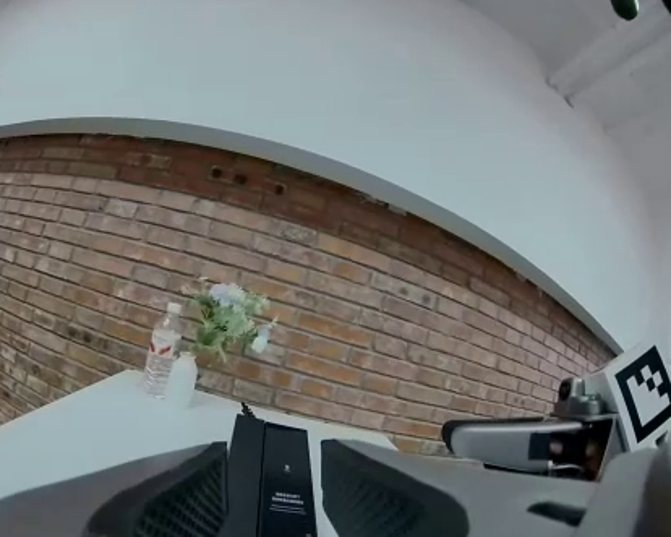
Depth-wise, of the phone at 273,485 and the spot at pixel 326,265, the nearer is the phone at 273,485.
In this image, the depth of the spot at pixel 477,346 is roughly 84 cm.
Relative to the camera, the spot at pixel 430,300 sits at a depth of 80 cm.
Measured in 3D, the distance from the phone at 273,485 to the spot at pixel 477,346 is 85 cm.
The spot at pixel 120,459 sits 19 cm from the camera.
